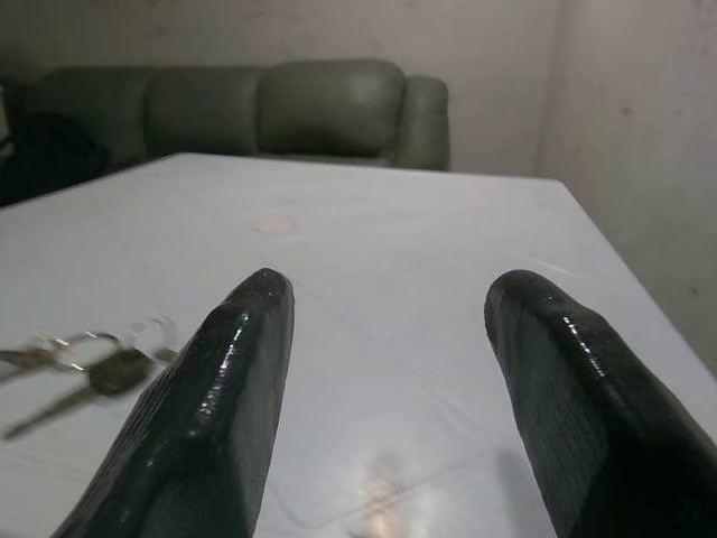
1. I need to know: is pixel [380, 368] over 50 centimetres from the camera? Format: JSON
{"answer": false}
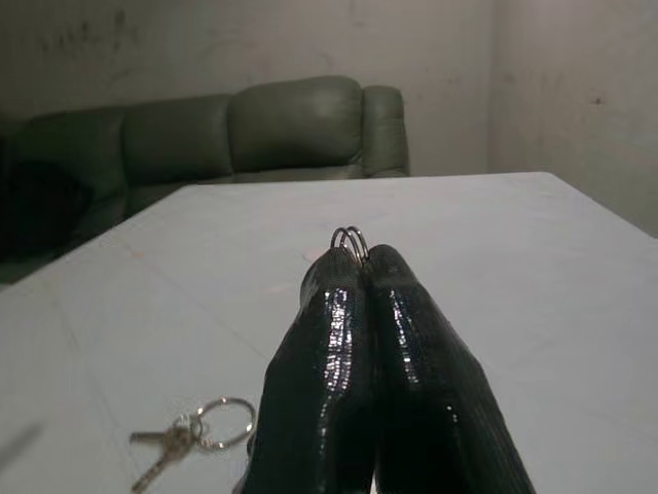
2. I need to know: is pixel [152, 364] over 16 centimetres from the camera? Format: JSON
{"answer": true}
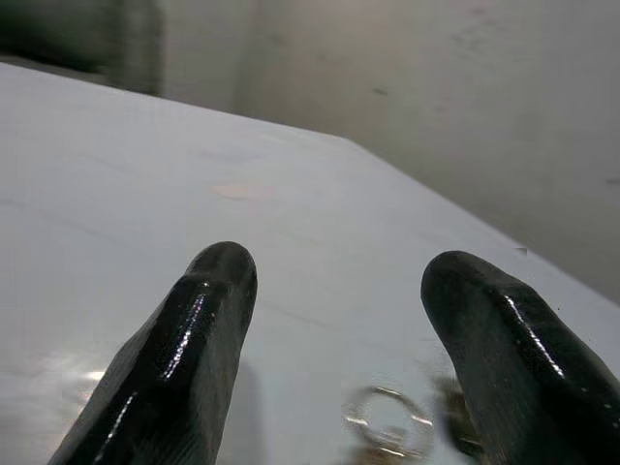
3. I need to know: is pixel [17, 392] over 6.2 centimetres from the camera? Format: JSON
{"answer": true}
